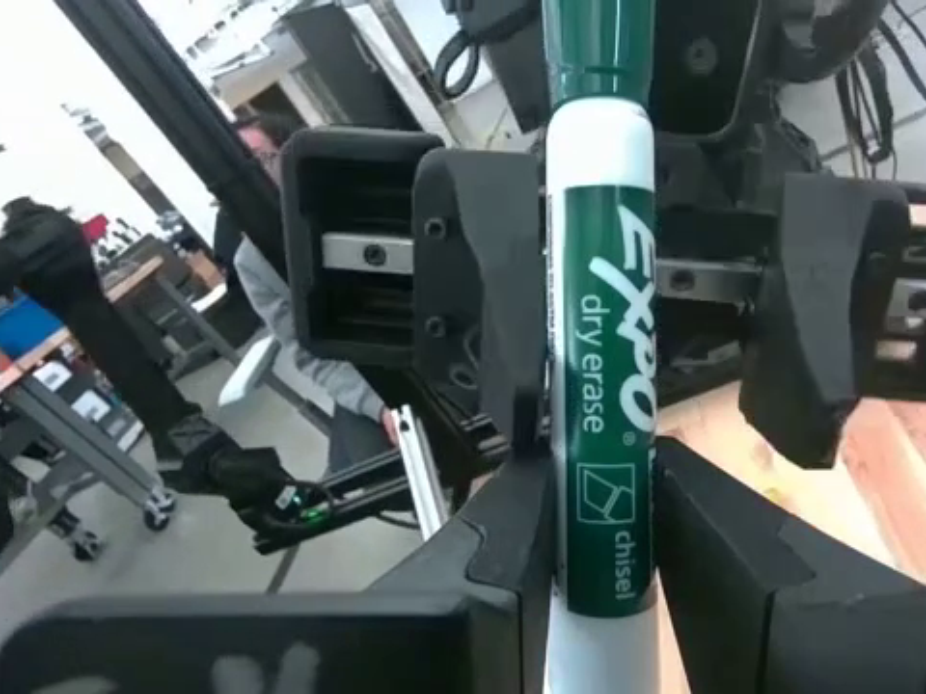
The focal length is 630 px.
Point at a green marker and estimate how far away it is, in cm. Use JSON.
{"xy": [595, 386], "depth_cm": 9.0}
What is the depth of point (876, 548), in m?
0.37
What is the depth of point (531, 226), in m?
0.13
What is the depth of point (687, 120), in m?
0.17
